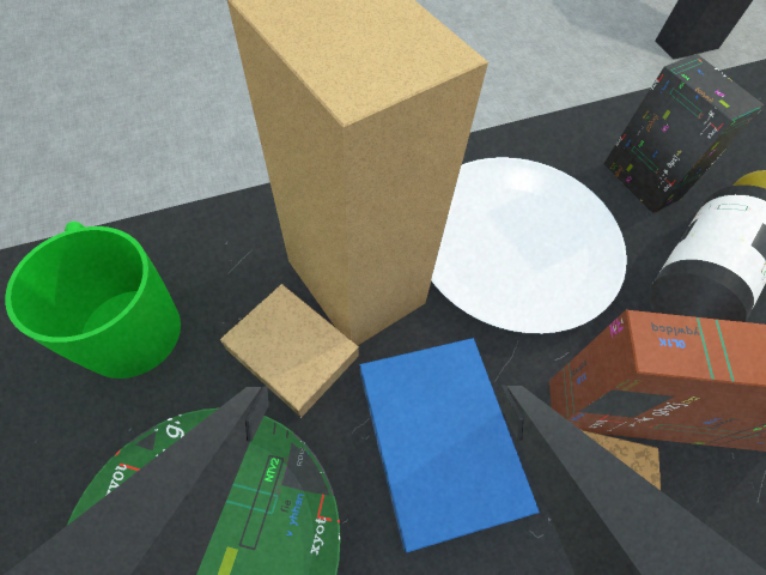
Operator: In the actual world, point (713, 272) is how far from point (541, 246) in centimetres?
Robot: About 13.4 cm.
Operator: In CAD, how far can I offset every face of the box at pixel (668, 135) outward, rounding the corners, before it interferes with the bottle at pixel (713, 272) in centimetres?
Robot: About 2.1 cm.
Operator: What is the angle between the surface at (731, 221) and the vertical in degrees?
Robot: About 63°.
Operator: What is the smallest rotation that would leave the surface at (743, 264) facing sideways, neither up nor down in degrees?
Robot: About 80°.
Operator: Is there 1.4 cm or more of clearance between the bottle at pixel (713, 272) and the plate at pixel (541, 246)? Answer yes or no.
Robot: Yes.
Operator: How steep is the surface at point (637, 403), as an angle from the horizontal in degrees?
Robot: About 90°.
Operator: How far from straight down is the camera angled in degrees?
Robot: About 29°.
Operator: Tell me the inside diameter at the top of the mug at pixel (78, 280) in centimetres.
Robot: About 8.1 cm.
